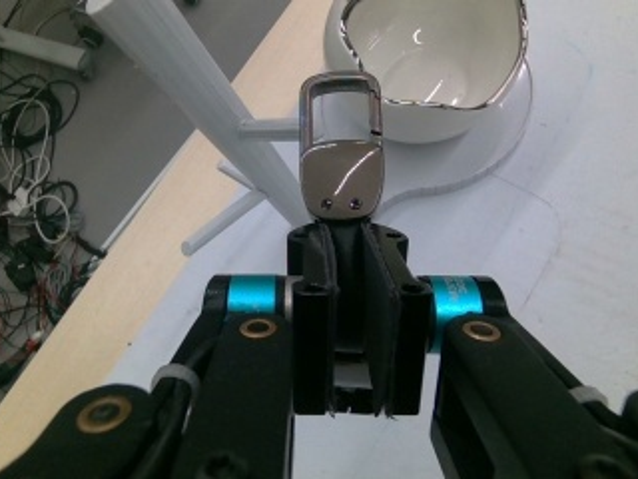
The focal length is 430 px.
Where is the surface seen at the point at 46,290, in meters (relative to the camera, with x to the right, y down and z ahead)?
(-0.749, 0.140, 1.147)

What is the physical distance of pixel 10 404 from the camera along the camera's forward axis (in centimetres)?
37.5

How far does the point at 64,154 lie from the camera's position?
1.276 meters

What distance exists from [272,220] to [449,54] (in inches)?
7.71

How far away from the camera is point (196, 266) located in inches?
14.24

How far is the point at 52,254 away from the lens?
1176 millimetres

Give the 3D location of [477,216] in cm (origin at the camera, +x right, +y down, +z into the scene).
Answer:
(11.9, -1.7, 33.0)

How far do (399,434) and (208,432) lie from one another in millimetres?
274

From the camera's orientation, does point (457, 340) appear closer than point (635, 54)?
Yes

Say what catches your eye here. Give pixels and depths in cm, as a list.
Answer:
- white bowl (431, 48): 35.3 cm
- white post (208, 104): 15.4 cm

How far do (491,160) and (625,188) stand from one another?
0.093 m

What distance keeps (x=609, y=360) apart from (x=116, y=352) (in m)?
0.370

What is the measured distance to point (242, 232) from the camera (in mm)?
362

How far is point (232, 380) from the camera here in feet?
0.199

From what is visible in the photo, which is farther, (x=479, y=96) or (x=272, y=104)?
(x=272, y=104)

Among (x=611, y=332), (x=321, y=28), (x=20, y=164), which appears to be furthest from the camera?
(x=20, y=164)

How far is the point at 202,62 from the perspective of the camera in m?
0.144

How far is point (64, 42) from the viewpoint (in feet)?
4.643
